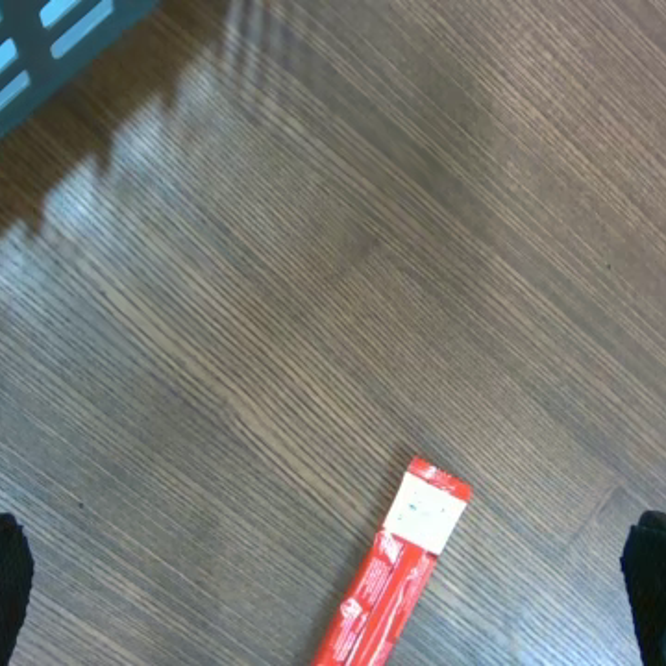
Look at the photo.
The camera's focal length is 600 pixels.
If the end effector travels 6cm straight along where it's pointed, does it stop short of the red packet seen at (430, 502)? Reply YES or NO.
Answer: YES
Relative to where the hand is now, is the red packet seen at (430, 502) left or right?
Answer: right
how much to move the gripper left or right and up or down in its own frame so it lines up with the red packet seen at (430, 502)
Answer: right 4.3cm / down 10.4cm
